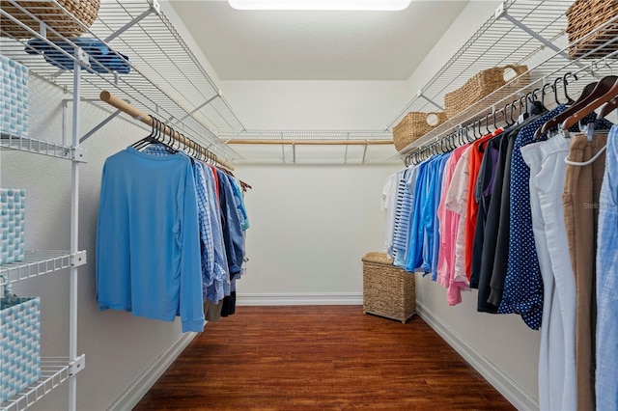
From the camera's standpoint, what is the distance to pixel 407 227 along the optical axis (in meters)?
1.90

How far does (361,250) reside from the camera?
336 centimetres

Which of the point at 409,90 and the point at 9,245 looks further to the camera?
the point at 409,90

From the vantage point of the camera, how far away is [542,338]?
2.96ft

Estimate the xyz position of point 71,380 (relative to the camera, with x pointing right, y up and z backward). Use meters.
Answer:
(-0.70, -0.52, -0.87)

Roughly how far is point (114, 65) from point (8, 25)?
0.27 m

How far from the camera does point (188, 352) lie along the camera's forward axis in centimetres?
226

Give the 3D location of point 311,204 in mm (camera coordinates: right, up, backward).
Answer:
(27, 16, -3342)

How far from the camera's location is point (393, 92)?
337 centimetres

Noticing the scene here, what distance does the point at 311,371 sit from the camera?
197 cm

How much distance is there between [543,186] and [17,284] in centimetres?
173

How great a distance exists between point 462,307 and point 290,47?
8.57 feet

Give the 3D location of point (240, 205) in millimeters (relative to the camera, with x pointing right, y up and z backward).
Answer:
(-467, -3, -2029)

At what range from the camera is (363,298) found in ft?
10.0

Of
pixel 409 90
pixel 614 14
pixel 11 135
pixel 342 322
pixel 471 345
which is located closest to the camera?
pixel 11 135

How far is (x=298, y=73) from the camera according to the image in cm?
319

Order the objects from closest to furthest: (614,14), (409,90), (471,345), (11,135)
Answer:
(11,135) < (614,14) < (471,345) < (409,90)

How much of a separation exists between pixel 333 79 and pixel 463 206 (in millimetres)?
2469

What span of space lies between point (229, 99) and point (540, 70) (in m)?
2.81

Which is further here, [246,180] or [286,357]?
[246,180]

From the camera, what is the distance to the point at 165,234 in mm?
1314

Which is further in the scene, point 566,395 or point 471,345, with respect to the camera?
point 471,345

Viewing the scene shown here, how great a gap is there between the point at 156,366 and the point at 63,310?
964mm
